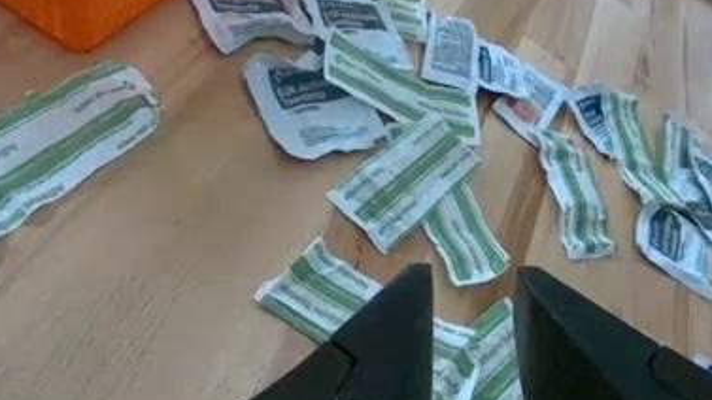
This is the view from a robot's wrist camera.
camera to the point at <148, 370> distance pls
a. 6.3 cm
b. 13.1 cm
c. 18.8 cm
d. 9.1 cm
c.
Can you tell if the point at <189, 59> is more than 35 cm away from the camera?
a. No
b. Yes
a.
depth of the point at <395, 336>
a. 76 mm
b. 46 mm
a.
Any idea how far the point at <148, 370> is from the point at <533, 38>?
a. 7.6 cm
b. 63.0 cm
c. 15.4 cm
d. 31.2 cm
d.
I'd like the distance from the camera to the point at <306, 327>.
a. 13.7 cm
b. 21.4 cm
b.
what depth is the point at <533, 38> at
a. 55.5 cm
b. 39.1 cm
b.
